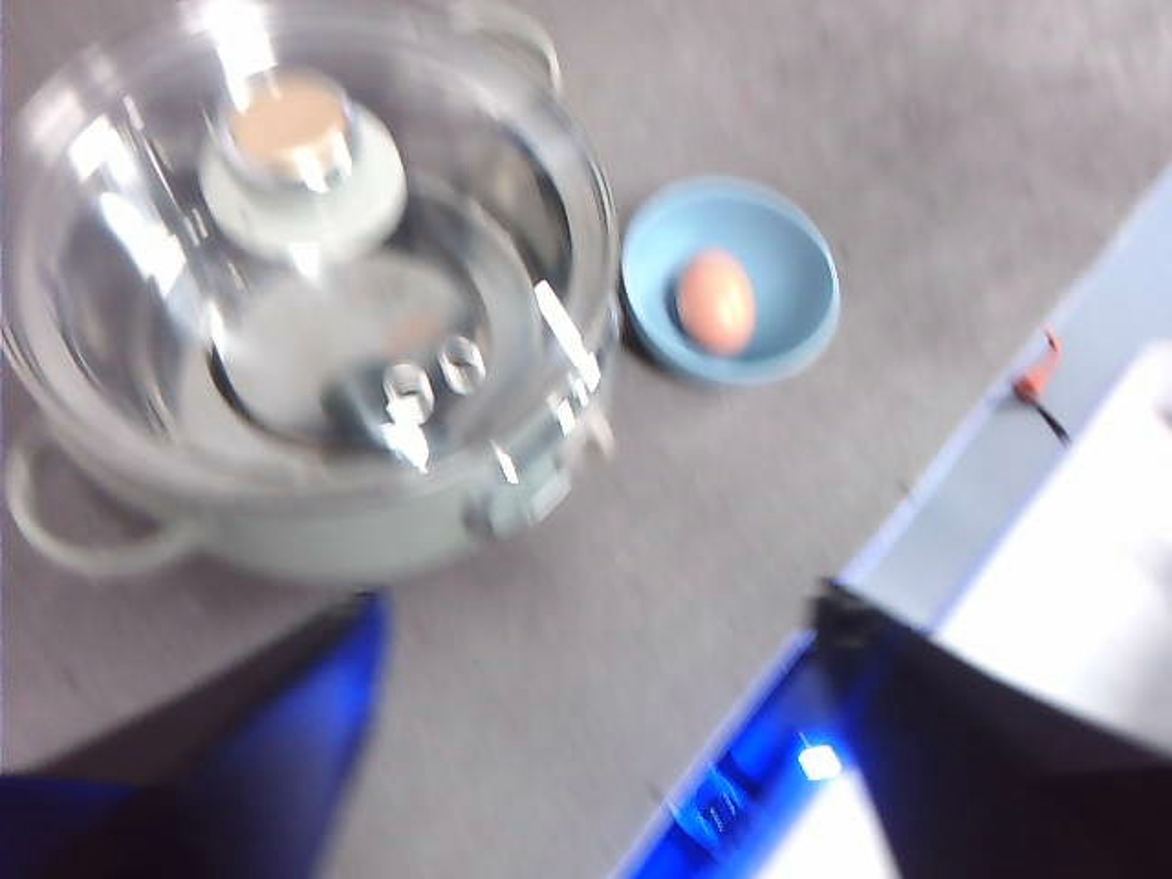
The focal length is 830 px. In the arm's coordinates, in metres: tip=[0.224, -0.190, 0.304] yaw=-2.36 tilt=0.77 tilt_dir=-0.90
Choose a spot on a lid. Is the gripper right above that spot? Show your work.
Lid: at (295, 215)
Going straight down, the gripper lands at: (537, 736)
Error right in the image: about -0.096 m
Error up in the image: about 0.166 m
Image right, in the arm's axes = (cos(yaw), sin(yaw)) = (cos(-2.36), sin(-2.36)) = (-0.710, -0.704)
Image up, in the arm's axes = (-sin(yaw), cos(yaw)) = (0.704, -0.710)
Move = error right * image right + error up * image up = -0.096 * (-0.710, -0.704) + 0.166 * (0.704, -0.710) = (0.185, -0.050) m
Target = tip + move = (0.224, -0.190) + (0.185, -0.050) = (0.409, -0.240) m
Length of the move = sqrt(0.185^2 + (-0.050)^2) = 0.192 m
Lined up (within 0.02 m)? 0.192 >= 0.02, so no
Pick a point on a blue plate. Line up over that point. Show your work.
Blue plate: at (742, 218)
Going straight down, the gripper lands at: (537, 736)
Error right in the image: about 0.111 m
Error up in the image: about 0.278 m
Image right, in the arm's axes = (cos(yaw), sin(yaw)) = (cos(-2.36), sin(-2.36)) = (-0.710, -0.704)
Image up, in the arm's axes = (-sin(yaw), cos(yaw)) = (0.704, -0.710)
Move = error right * image right + error up * image up = 0.111 * (-0.710, -0.704) + 0.278 * (0.704, -0.710) = (0.117, -0.276) m
Target = tip + move = (0.224, -0.190) + (0.117, -0.276) = (0.341, -0.466) m
Length of the move = sqrt(0.117^2 + (-0.276)^2) = 0.300 m
Already lined up (within 0.02 m)? 0.300 >= 0.02, so no
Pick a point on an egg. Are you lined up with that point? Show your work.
Egg: at (715, 292)
Going straight down, the gripper lands at: (537, 736)
Error right in the image: about 0.093 m
Error up in the image: about 0.232 m
Image right, in the arm's axes = (cos(yaw), sin(yaw)) = (cos(-2.36), sin(-2.36)) = (-0.710, -0.704)
Image up, in the arm's axes = (-sin(yaw), cos(yaw)) = (0.704, -0.710)
Move = error right * image right + error up * image up = 0.093 * (-0.710, -0.704) + 0.232 * (0.704, -0.710) = (0.097, -0.230) m
Target = tip + move = (0.224, -0.190) + (0.097, -0.230) = (0.321, -0.420) m
Length of the move = sqrt(0.097^2 + (-0.230)^2) = 0.250 m
Lined up (within 0.02 m)? 0.250 >= 0.02, so no
